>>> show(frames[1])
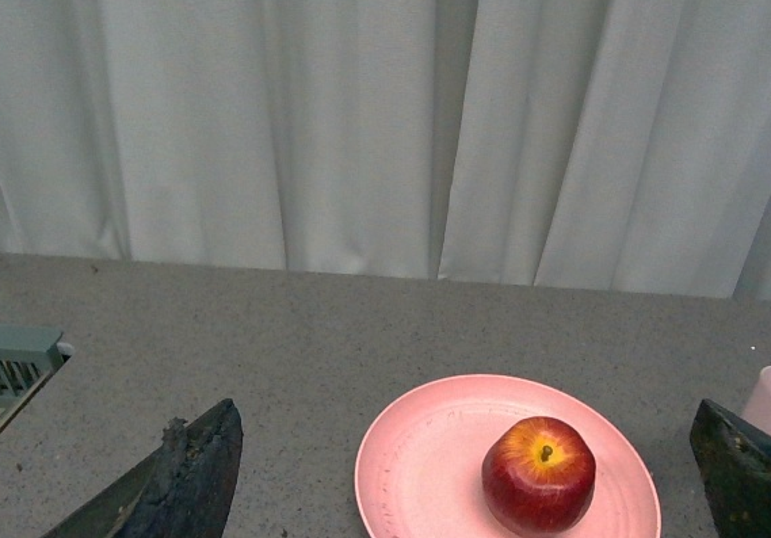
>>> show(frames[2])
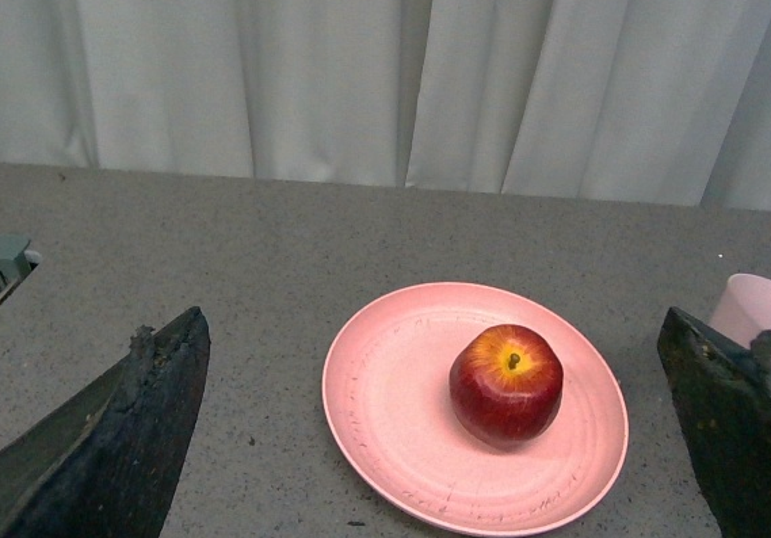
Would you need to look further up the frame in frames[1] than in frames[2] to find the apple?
no
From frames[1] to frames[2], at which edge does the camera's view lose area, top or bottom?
top
